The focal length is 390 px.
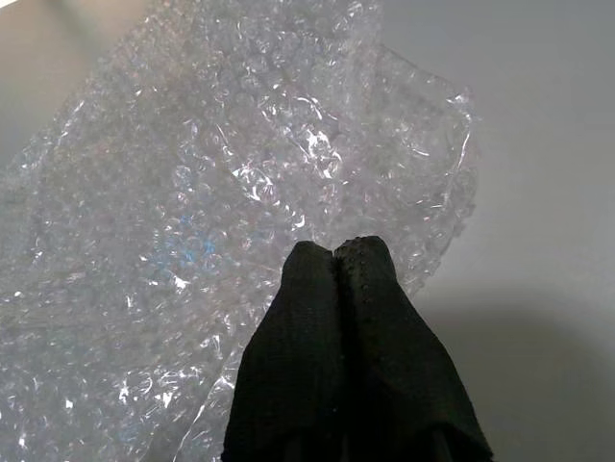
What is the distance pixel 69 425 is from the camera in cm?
11.5

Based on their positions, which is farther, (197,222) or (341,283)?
(197,222)

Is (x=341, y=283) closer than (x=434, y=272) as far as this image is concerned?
Yes

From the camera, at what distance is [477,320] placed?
104mm

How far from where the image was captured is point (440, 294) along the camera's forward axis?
0.369ft

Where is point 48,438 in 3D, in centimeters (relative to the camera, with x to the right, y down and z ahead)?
(-7.6, 6.2, 11.4)

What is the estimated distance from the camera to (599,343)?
0.092 meters

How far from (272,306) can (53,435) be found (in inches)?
3.68

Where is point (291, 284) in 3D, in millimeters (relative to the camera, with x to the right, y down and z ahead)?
(-3, 11, 73)

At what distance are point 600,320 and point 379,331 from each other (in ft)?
0.224

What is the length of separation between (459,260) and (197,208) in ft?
0.271

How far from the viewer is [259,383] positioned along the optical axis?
58mm

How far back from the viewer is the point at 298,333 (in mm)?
62

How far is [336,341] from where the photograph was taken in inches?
2.48

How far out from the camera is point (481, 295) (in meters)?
0.108

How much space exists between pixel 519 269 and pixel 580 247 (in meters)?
0.017

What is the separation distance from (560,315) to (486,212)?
0.035 meters

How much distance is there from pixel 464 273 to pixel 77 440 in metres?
0.121

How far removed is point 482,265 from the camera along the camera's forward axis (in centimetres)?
11.2

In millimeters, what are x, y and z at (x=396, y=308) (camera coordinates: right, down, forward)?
(15, 14, 67)
